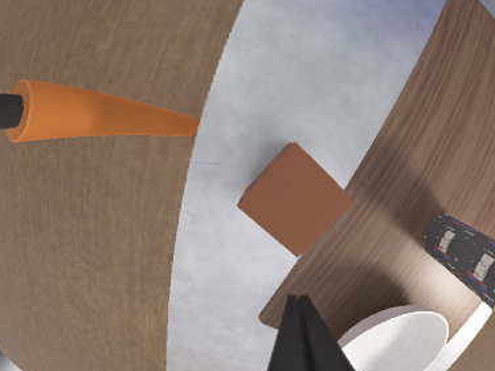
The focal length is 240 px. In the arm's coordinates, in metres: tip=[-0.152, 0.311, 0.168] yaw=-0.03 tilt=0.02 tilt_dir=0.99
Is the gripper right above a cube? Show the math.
Cube: pixel (294, 199)
Going straight down, the gripper lands at: (283, 222)
Error right in the image ≈ 0.006 m
Error up in the image ≈ 0.017 m
Image right, in the arm's axes = (cos(yaw), sin(yaw)) = (cos(-0.03), sin(-0.03)) = (1.000, -0.030)
Image up, in the arm's axes = (-sin(yaw), cos(yaw)) = (0.030, 1.000)
Move = error right * image right + error up * image up = 0.006 * (1.000, -0.030) + 0.017 * (0.030, 1.000) = (0.007, 0.017) m
Target = tip + move = (-0.152, 0.311) + (0.007, 0.017) = (-0.145, 0.328) m
Length of the move = sqrt(0.007^2 + 0.017^2) = 0.018 m
Lined up (within 0.02 m)? 0.018 < 0.02, so yes
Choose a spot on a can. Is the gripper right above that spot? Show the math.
Can: pixel (478, 263)
Going straight down, the gripper lands at: (283, 222)
Error right in the image ≈ 0.169 m
Error up in the image ≈ -0.022 m
Image right, in the arm's axes = (cos(yaw), sin(yaw)) = (cos(-0.03), sin(-0.03)) = (1.000, -0.030)
Image up, in the arm's axes = (-sin(yaw), cos(yaw)) = (0.030, 1.000)
Move = error right * image right + error up * image up = 0.169 * (1.000, -0.030) + (-0.022) * (0.030, 1.000) = (0.168, -0.027) m
Target = tip + move = (-0.152, 0.311) + (0.168, -0.027) = (0.016, 0.284) m
Length of the move = sqrt(0.168^2 + (-0.027)^2) = 0.170 m
Lined up (within 0.02 m)? 0.170 >= 0.02, so no
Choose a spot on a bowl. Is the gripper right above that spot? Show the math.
Bowl: pixel (395, 346)
Going straight down, the gripper lands at: (283, 222)
Error right in the image ≈ 0.185 m
Error up in the image ≈ -0.217 m
Image right, in the arm's axes = (cos(yaw), sin(yaw)) = (cos(-0.03), sin(-0.03)) = (1.000, -0.030)
Image up, in the arm's axes = (-sin(yaw), cos(yaw)) = (0.030, 1.000)
Move = error right * image right + error up * image up = 0.185 * (1.000, -0.030) + (-0.217) * (0.030, 1.000) = (0.178, -0.223) m
Target = tip + move = (-0.152, 0.311) + (0.178, -0.223) = (0.026, 0.088) m
Length of the move = sqrt(0.178^2 + (-0.223)^2) = 0.285 m
Lined up (within 0.02 m)? 0.285 >= 0.02, so no
